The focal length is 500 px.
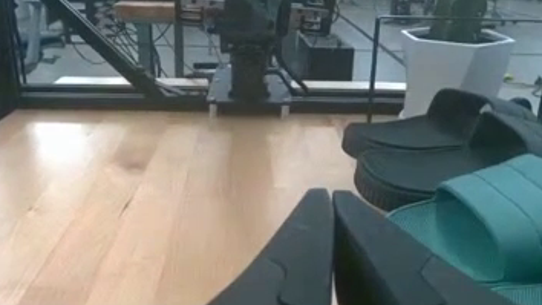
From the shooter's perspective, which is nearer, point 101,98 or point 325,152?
point 325,152

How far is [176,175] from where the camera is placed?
55.1 cm

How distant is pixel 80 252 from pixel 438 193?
11.36 inches

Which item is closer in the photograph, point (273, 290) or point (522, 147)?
point (273, 290)

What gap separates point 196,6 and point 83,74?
334mm

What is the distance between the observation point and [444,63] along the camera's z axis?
606 millimetres

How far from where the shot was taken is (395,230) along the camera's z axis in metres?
0.08

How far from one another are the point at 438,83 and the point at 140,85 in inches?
16.40

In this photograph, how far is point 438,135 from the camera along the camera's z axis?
1.583ft

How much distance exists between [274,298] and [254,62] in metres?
0.69

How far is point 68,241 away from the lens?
0.43m

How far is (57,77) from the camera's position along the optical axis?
810 mm

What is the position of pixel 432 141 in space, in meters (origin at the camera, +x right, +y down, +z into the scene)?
(0.153, -0.010, 0.468)

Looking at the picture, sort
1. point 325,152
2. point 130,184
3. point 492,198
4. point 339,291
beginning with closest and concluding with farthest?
point 339,291
point 492,198
point 130,184
point 325,152

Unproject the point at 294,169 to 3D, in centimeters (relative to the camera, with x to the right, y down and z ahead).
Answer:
(2.7, 1.9, 57.1)

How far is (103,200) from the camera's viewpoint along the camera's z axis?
0.50m

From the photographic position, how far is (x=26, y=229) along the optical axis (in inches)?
17.61

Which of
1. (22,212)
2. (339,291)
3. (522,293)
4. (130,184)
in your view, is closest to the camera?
(339,291)

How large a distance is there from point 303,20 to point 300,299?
1.860 feet

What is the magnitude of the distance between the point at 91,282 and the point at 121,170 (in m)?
0.19

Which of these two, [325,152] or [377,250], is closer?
[377,250]

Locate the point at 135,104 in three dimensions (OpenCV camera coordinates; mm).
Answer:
(-199, -70, 744)

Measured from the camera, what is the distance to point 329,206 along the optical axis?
0.09 metres
